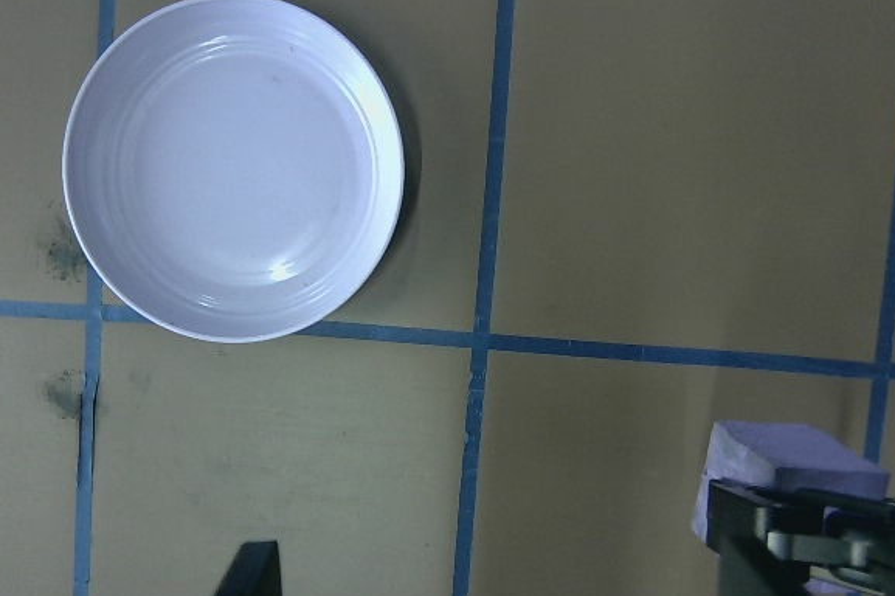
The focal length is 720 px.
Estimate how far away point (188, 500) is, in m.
0.449
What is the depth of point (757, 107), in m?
0.421
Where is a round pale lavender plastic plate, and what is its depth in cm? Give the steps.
Location: (233, 151)
Endpoints: (62, 167), (402, 167)
Span in the image = 402 − 62 = 340 px
Physical span ≈ 19.6 cm
Distance = focal length × physical span / span in the image = 720 × 19.6 / 340 = 41.5 cm
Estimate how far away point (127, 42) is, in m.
0.408
